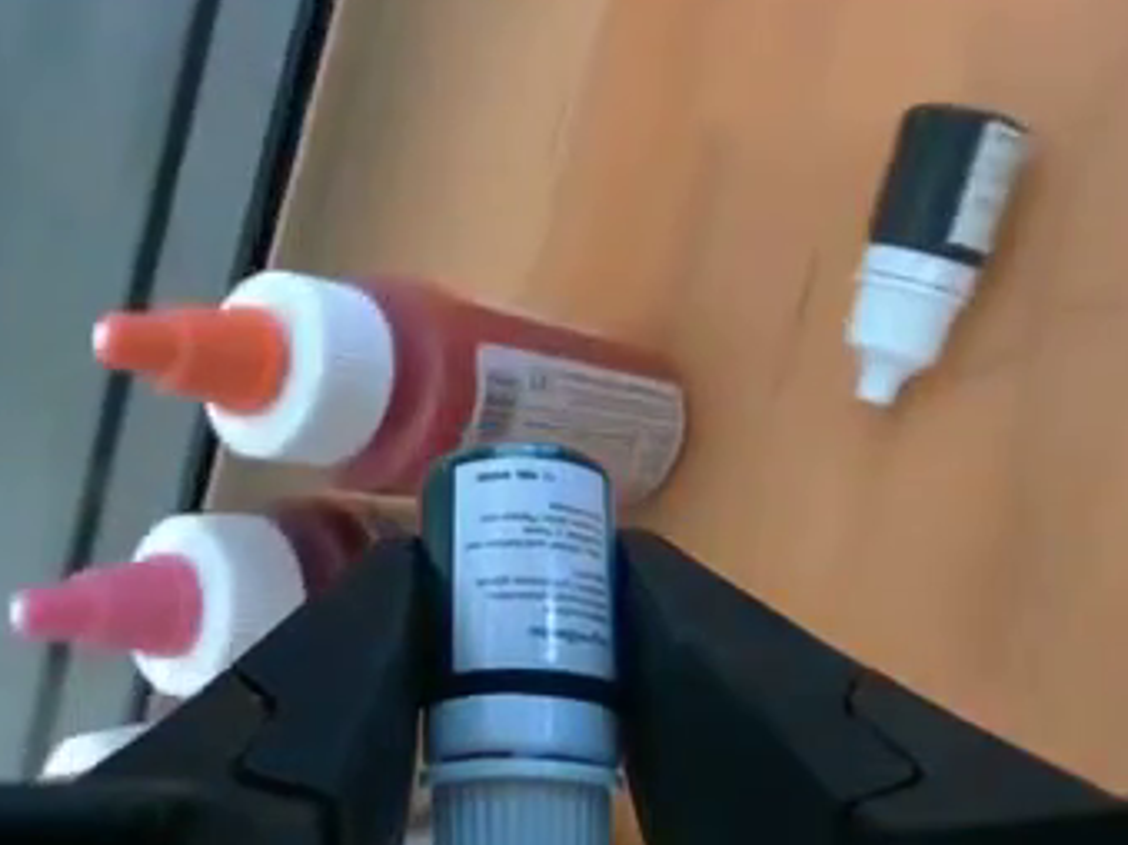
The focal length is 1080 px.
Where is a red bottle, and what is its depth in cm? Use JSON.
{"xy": [367, 374], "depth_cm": 15.1}
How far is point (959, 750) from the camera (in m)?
0.062
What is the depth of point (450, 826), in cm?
9.0
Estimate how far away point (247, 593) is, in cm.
15.5
